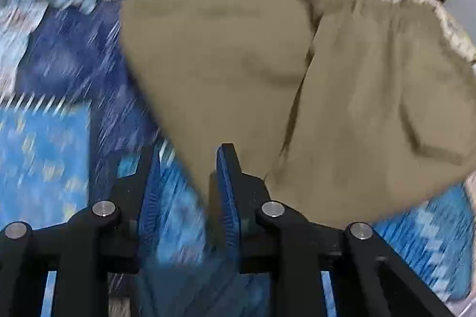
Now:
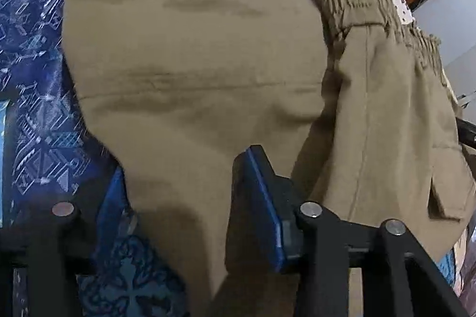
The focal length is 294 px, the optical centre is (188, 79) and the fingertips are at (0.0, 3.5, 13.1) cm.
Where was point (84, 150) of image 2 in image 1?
[145, 124]
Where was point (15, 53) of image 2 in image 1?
[92, 69]
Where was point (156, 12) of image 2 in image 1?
[184, 24]
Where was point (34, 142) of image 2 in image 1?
[110, 126]
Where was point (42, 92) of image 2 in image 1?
[115, 92]
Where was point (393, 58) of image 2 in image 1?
[355, 29]
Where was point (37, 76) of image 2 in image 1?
[111, 82]
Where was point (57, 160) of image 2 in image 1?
[127, 135]
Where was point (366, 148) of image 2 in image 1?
[323, 101]
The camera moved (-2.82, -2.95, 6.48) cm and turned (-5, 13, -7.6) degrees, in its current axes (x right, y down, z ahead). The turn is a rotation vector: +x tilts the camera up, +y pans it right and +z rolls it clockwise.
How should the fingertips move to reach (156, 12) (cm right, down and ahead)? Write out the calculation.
Match in image 1: (184, 24)
Lens distortion: small
With the camera's turn undone = (184, 24) rotated by (5, -13, 7.6) degrees = (125, -10)
Disparity in x = 125 - 156 = -31 px
Pixels from centre = 125 - 188 = -63 px
Depth = (focal length * move right - pixels from centre * move ahead) / disparity = (294 * (-2.82) - (-63) * 6.48) / (-31) = (-829.08 - (-408.24)) / (-31) = -420.84 / (-31) = 13.6 cm
Right of the camera = (x - centre x) * depth / focal length = (156 - 188) * 13.6 / 294 = -1.5 cm
Down from the camera = (y - centre y) * depth / focal length = (12 - 79) * 13.6 / 294 = -3.1 cm
Offset = (right, down, depth) - fingertips = (-1.5, -3.1, 13.6) - (0.0, 3.5, 13.1) = (-1.5, -6.6, 0.5) cm
Between the fingers? no
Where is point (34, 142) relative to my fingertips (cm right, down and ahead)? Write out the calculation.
Match in image 1: (110, 126)
Lens distortion: too large to triangulate
Estimated depth: about 13.5 cm
Right of the camera: about -8.0 cm
Down from the camera: about 3.3 cm
Offset = (right, down, depth) - fingertips = (-8.0, 3.3, 13.5) - (0.0, 3.5, 13.1) = (-8.0, -0.2, 0.4) cm
Between the fingers? no
